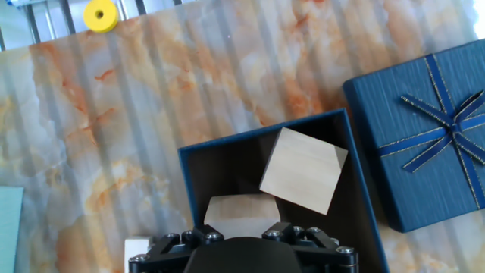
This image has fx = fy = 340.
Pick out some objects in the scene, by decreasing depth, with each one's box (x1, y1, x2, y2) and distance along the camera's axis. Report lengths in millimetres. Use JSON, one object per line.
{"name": "metal wire rack", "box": [0, 0, 196, 51], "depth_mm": 374}
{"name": "open blue box", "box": [179, 109, 389, 272], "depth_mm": 354}
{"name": "light blue paper", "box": [0, 187, 23, 273], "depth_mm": 345}
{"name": "white block", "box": [124, 237, 153, 273], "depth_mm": 341}
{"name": "blue gift box lid", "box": [343, 41, 485, 232], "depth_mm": 317}

